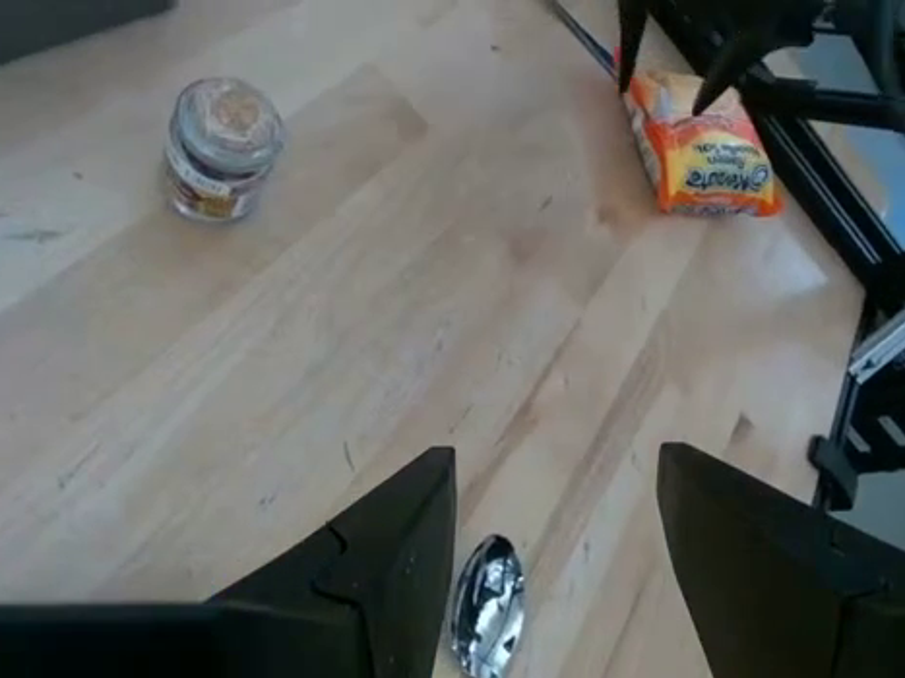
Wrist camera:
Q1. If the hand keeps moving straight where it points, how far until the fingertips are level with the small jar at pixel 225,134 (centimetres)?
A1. 14.7 centimetres

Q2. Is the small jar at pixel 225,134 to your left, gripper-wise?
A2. Yes

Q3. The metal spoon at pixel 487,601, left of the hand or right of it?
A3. Left

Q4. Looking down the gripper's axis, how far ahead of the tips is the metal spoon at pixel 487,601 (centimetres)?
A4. 12.0 centimetres

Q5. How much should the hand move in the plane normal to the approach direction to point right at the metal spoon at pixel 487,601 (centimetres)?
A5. Left by 1.4 centimetres, down by 13.6 centimetres

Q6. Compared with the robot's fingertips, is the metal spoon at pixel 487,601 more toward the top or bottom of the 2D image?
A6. Bottom

